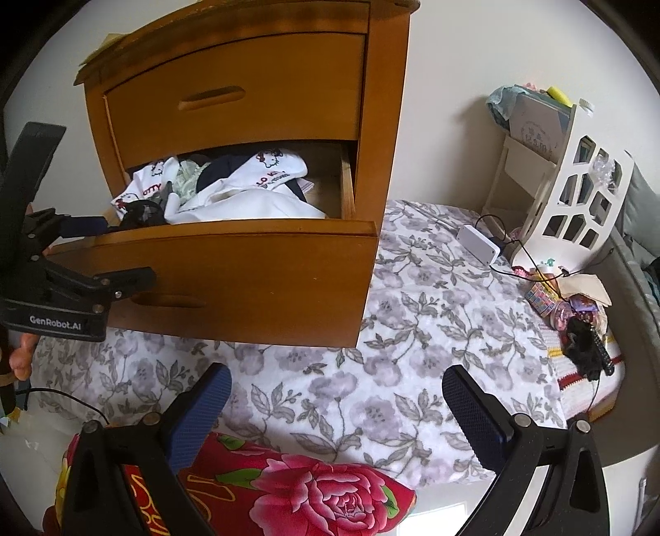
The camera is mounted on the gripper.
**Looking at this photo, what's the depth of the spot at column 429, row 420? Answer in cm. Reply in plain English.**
Close to 31.3 cm.

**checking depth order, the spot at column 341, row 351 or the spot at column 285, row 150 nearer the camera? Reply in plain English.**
I'd say the spot at column 285, row 150.

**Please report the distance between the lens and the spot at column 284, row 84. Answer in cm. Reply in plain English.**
It's about 21.7 cm away.

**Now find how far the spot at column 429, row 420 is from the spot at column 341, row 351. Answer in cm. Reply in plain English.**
I get 17.2 cm.

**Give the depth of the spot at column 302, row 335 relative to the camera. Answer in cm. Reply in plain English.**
I'd estimate 24.3 cm.

